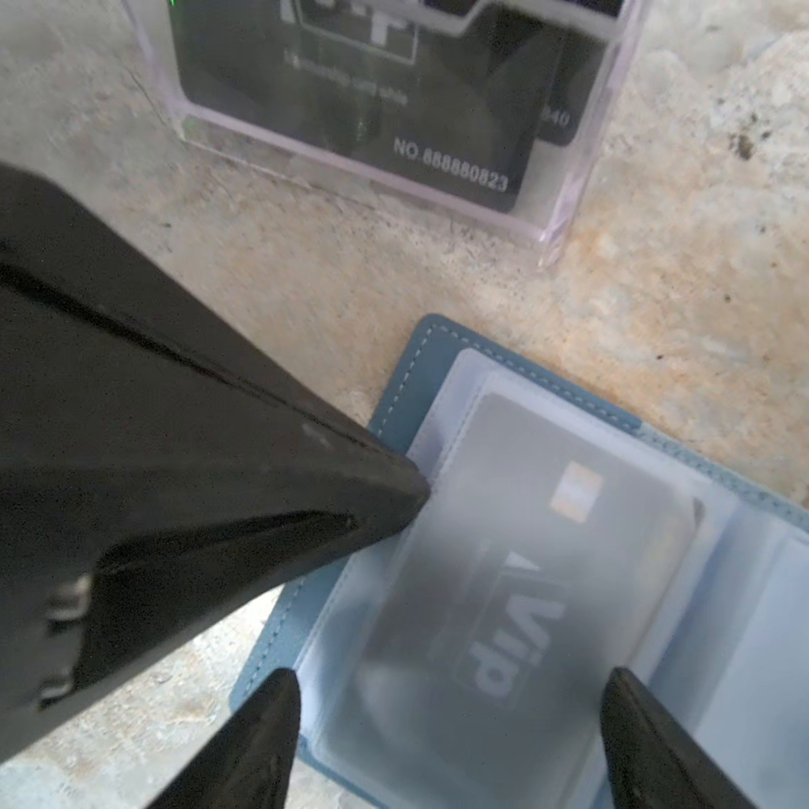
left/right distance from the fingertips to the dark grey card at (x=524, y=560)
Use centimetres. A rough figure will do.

2 to the right

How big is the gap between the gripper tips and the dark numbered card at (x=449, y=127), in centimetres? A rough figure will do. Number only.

11

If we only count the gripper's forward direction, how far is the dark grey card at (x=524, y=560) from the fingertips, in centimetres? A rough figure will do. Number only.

2

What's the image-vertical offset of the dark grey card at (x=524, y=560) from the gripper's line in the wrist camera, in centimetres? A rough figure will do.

2 up

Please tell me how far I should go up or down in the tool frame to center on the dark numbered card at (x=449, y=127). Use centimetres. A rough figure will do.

10 up

